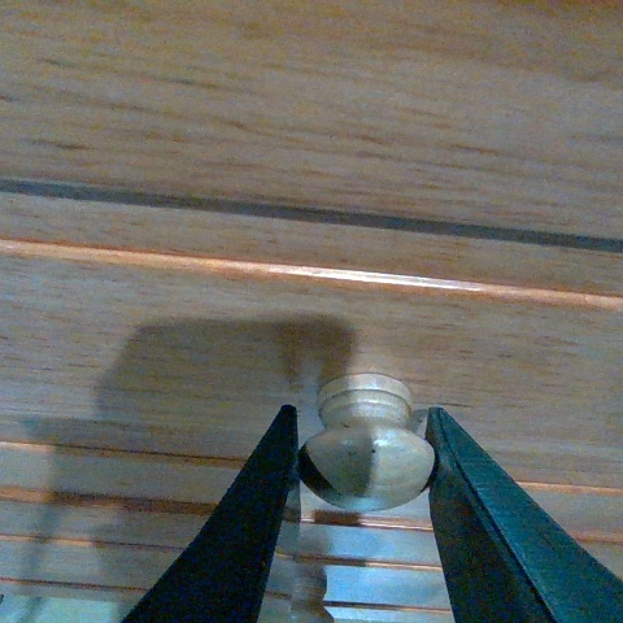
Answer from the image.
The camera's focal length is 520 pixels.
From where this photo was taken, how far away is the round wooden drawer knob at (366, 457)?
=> 3.2 inches
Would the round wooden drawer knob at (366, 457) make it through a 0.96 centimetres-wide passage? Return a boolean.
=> false
